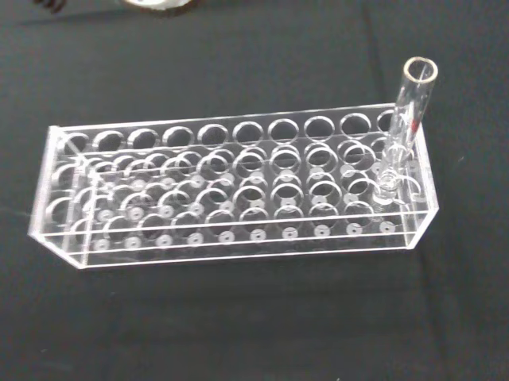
Q: Width across the test tube, please. In millimetres, please.
A: 17 mm.
Q: Depth to the test tube, please. In millimetres, please.
A: 252 mm.
